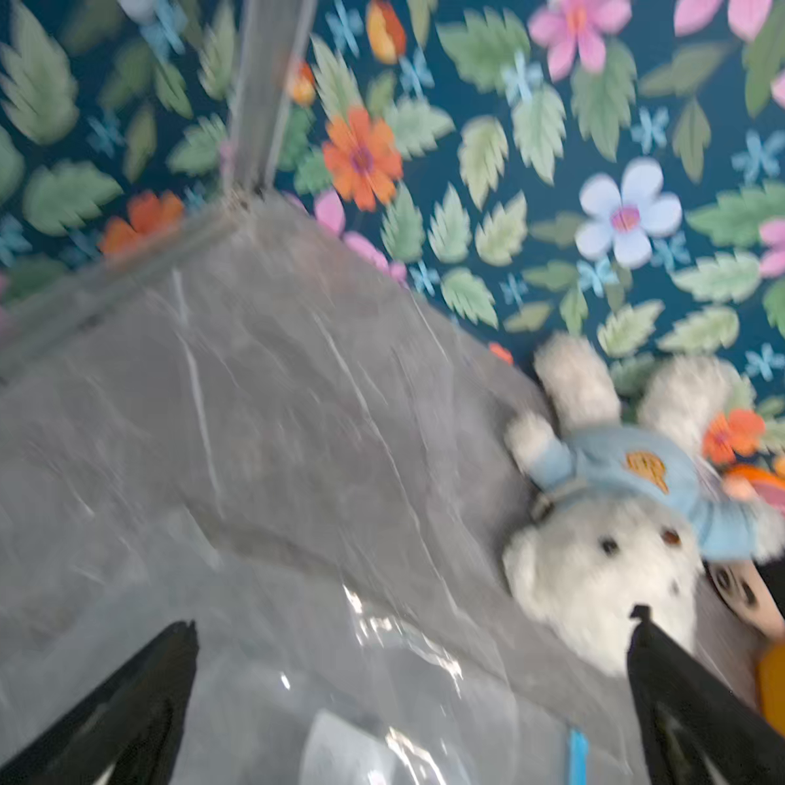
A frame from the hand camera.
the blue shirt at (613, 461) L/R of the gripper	right
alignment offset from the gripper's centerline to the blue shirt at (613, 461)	16.6 cm right, 12.7 cm down
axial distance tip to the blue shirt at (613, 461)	24.6 cm
